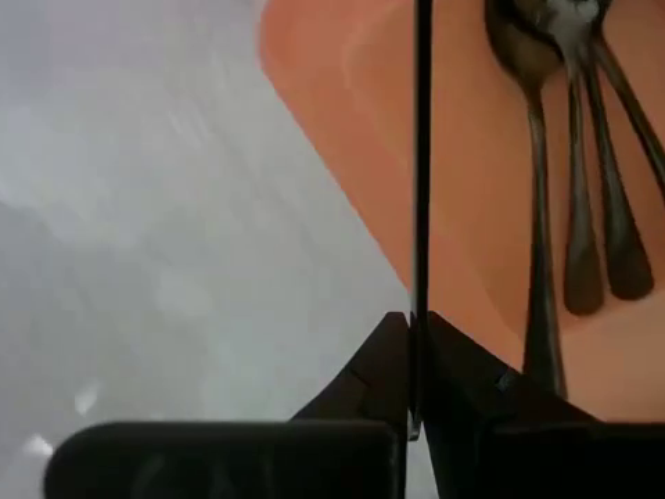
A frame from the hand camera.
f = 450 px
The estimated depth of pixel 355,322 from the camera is 0.240 m.
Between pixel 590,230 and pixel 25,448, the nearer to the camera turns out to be pixel 590,230.
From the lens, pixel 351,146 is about 0.212 m away.
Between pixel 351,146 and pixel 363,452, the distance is 0.188 m.
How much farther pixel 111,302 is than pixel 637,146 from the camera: 0.116 m.
